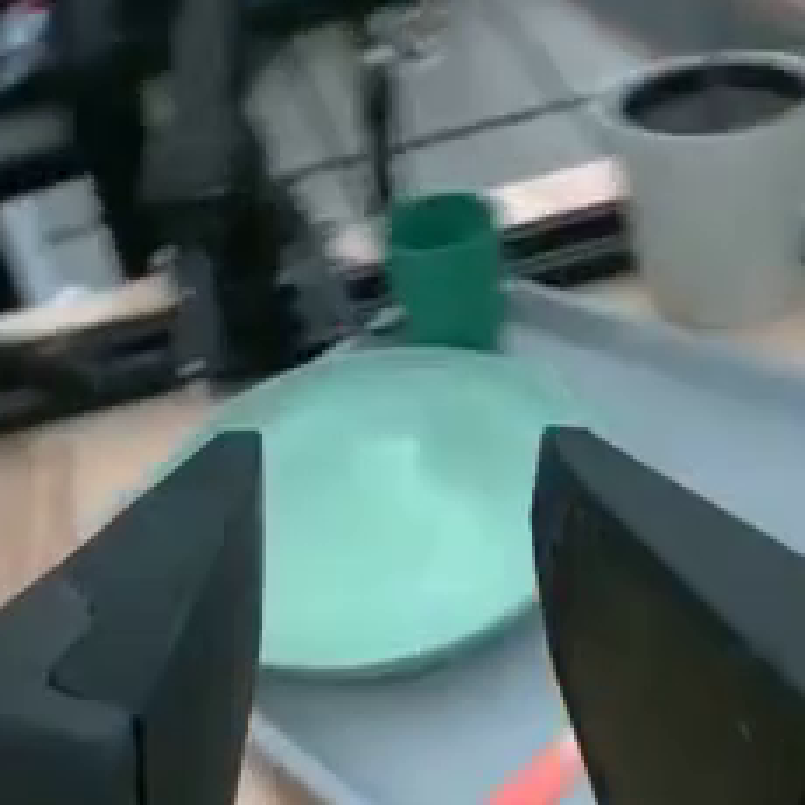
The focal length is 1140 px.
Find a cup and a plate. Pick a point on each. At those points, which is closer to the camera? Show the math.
Cup: pixel (446, 271), depth ≈ 70.4 cm
Plate: pixel (393, 523), depth ≈ 63.7 cm
Comparison: 63.7 < 70.4
Closer: plate
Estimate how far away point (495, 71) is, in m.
3.762
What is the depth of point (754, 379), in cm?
66.3
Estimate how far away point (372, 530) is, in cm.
63.4
